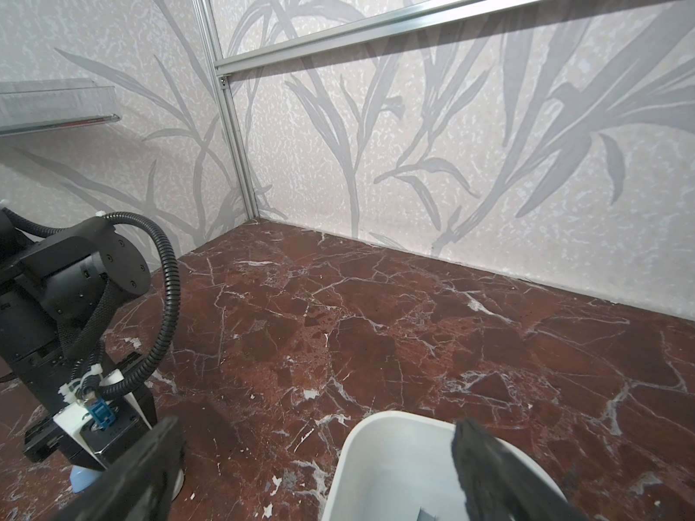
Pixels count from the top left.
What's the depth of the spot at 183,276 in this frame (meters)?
0.64 meters

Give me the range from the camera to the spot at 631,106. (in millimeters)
423 millimeters

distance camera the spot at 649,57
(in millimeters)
398 millimeters

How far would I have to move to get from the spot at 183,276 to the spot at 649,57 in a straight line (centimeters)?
82 centimeters

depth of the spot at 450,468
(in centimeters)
28 centimeters

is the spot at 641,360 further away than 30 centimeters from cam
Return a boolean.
true

